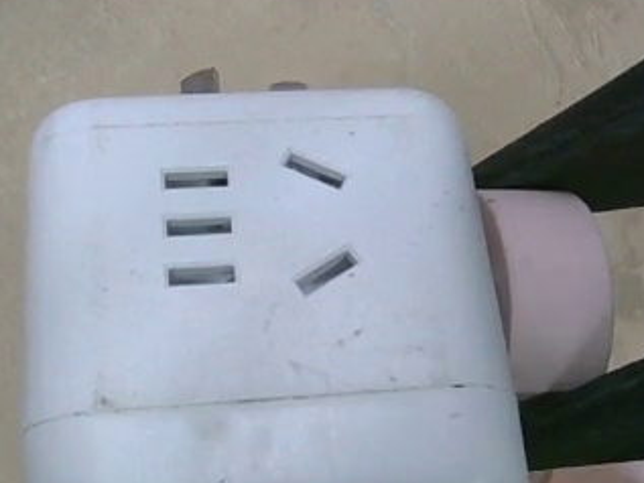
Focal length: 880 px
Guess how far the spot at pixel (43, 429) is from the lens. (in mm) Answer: 92
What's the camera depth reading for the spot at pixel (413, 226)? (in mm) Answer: 104
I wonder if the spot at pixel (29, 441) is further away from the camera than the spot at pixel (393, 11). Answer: No
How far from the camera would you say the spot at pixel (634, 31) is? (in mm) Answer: 321
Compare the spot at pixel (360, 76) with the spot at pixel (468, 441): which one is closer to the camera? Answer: spot at pixel (468, 441)
